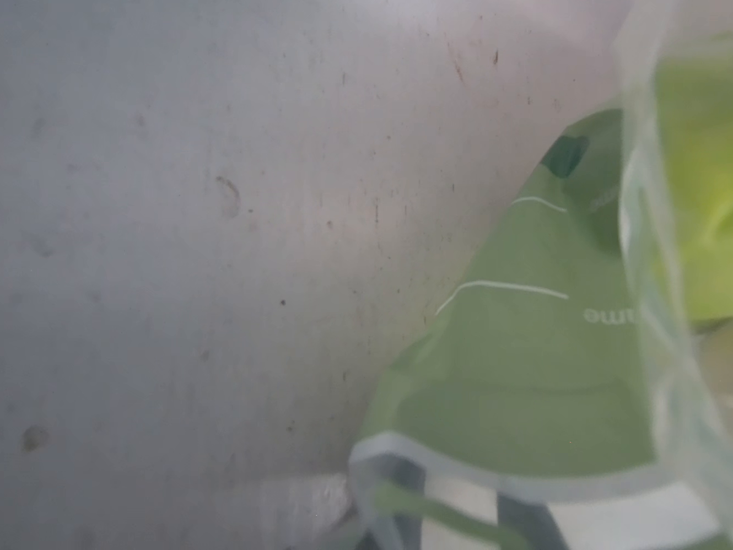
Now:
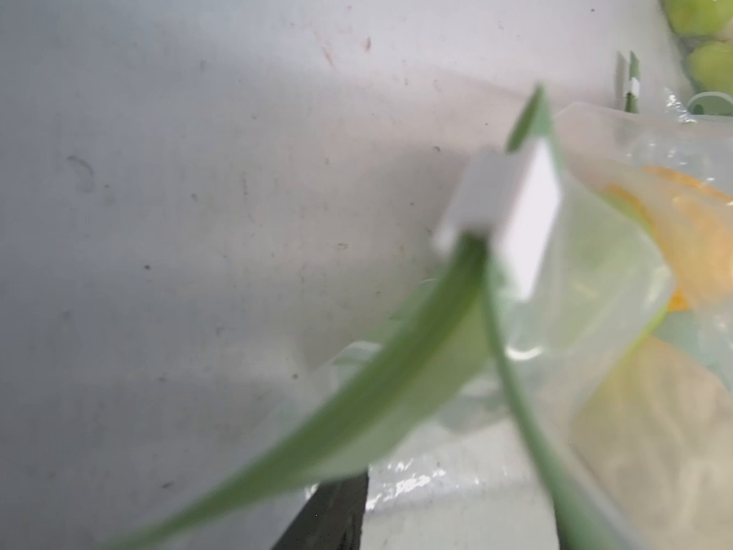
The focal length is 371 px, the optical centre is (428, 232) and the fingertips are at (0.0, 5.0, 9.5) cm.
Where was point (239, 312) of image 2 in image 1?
[365, 355]
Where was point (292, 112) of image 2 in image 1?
[424, 132]
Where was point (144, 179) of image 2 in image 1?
[284, 203]
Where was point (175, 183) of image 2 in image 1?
[313, 209]
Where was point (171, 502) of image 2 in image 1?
out of view
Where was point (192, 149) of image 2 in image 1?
[330, 171]
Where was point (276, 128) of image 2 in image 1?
[408, 149]
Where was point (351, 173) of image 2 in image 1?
[474, 201]
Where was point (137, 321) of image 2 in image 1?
[271, 363]
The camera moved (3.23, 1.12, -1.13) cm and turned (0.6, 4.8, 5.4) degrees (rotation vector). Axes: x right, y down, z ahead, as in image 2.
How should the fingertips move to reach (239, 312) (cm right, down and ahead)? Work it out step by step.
In image 1: (365, 355)
Lens distortion: small
With the camera's turn undone = (365, 355) rotated by (-0.6, -4.8, -5.4) degrees = (345, 368)
Disparity in x = 345 - 239 = 106 px
Pixels from centre = 345 - 428 = -83 px
Depth = (focal length * move right - pixels from centre * move ahead) / disparity = (371 * 3.23 - (-83) * (-1.13)) / 106 = (1198.33 - 93.79) / 106 = 1104.54 / 106 = 10.4 cm
Right of the camera: about -5.3 cm
Down from the camera: about 2.1 cm
From the fingertips = (right, down, depth) - fingertips = (-5.3, 2.1, 10.4) - (0.0, 5.0, 9.5) = (-5.3, -2.9, 0.9) cm
If I closed now, would that point be between the fingertips? no
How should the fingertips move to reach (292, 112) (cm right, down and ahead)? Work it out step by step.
In image 1: (424, 132)
Lens distortion: small
With the camera's turn undone = (424, 132) rotated by (-0.6, -4.8, -5.4) degrees = (384, 138)
Disparity in x = 384 - 292 = 92 px
Pixels from centre = 384 - 428 = -44 px
Depth = (focal length * move right - pixels from centre * move ahead) / disparity = (371 * 3.23 - (-44) * (-1.13)) / 92 = (1198.33 - 49.72) / 92 = 1148.61 / 92 = 12.5 cm
Right of the camera: about -4.6 cm
Down from the camera: about -3.8 cm
From the fingertips = (right, down, depth) - fingertips = (-4.6, -3.8, 12.5) - (0.0, 5.0, 9.5) = (-4.6, -8.8, 3.0) cm
If I closed now, would that point be between the fingertips? no
